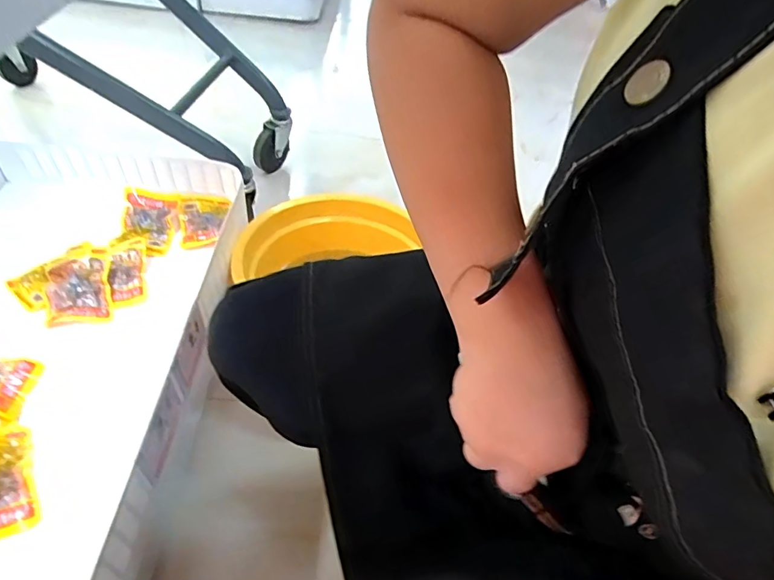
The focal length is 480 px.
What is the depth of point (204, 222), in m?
0.757
